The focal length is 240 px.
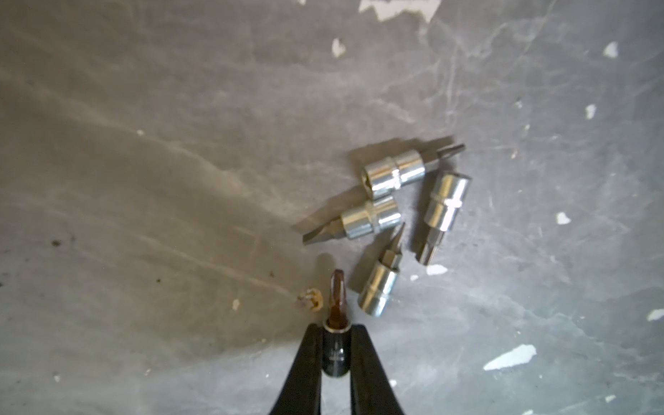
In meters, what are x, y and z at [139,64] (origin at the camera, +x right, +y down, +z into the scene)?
(-0.054, -0.037, 0.066)

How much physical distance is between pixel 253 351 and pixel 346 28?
0.115 metres

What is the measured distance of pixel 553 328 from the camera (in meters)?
0.115

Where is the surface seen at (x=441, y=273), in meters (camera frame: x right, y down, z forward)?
(0.045, 0.025, 0.099)

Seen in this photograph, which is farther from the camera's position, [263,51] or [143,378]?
[143,378]

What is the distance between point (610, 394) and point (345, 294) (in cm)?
16.9

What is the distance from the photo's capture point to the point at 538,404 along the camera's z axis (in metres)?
0.132

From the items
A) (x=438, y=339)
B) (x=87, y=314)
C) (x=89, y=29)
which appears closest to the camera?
(x=89, y=29)

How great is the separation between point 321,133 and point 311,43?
24mm

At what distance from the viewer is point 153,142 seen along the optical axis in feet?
0.238

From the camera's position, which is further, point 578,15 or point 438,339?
point 438,339

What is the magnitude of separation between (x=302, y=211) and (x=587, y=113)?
0.349ft

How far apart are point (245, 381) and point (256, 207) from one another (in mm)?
75

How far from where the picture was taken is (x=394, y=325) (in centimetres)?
10.4

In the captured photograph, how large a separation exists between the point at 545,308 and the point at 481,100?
9.6 centimetres

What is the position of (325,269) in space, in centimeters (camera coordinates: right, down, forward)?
(-0.2, 2.2, 9.2)

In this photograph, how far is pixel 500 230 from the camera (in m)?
0.095

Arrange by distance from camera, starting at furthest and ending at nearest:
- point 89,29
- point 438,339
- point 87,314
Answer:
point 438,339 → point 87,314 → point 89,29

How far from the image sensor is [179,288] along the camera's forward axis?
88mm

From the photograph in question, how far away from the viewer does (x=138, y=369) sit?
0.319 feet

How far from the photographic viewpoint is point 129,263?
8.3 centimetres

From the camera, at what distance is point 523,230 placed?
9.7 centimetres

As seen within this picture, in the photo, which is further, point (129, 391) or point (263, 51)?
point (129, 391)
